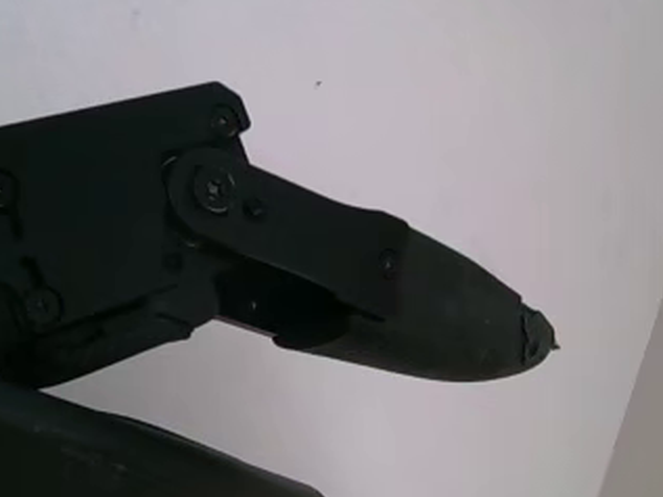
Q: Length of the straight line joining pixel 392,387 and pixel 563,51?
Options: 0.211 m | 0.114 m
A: 0.211 m
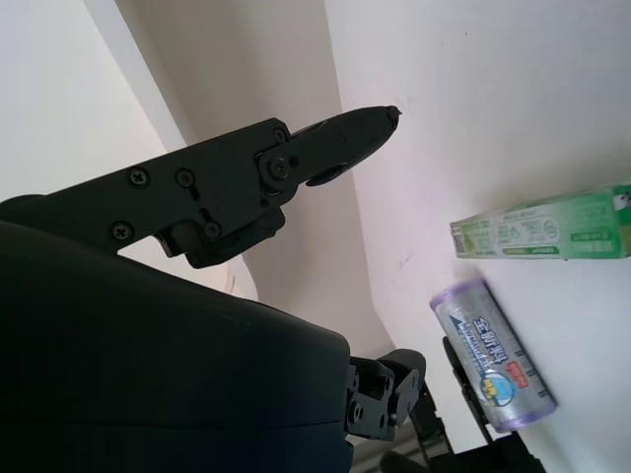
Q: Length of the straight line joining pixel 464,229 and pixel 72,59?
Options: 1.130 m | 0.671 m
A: 0.671 m
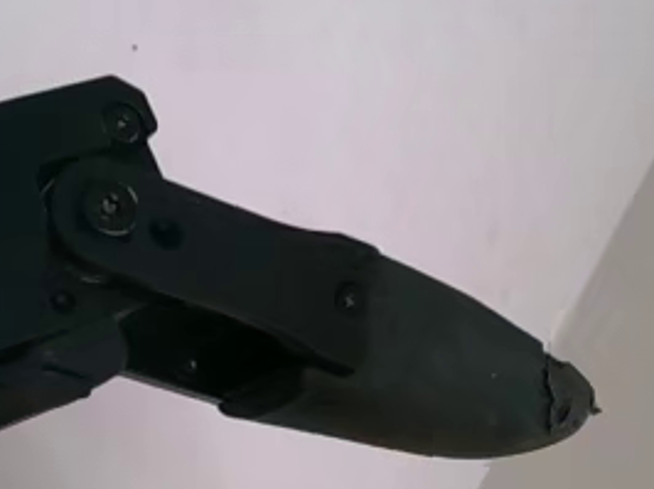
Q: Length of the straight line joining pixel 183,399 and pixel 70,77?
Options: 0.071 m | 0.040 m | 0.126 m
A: 0.126 m
